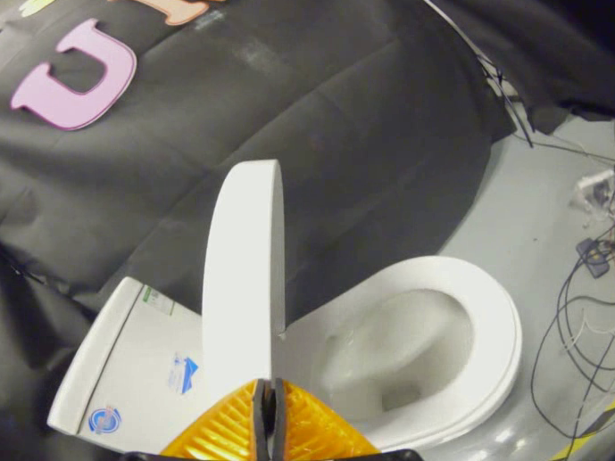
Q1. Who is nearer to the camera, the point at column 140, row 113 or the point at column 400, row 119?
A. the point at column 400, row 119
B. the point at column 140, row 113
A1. B

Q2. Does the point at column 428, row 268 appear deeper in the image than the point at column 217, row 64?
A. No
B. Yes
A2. A

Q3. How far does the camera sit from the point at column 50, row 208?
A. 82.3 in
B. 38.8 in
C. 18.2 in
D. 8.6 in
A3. C

